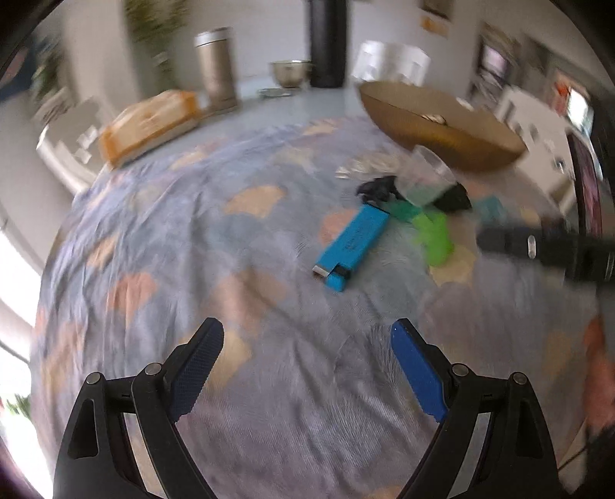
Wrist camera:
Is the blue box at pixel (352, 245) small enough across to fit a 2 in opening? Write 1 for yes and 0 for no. 1
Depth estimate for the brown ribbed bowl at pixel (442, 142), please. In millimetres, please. ~188 mm
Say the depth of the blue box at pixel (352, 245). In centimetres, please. ~16.0 cm
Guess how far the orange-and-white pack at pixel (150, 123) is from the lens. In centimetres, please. ~28.7 cm
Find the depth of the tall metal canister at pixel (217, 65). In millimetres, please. ~324 mm
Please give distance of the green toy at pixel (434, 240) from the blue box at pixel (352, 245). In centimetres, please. ~6.0 cm
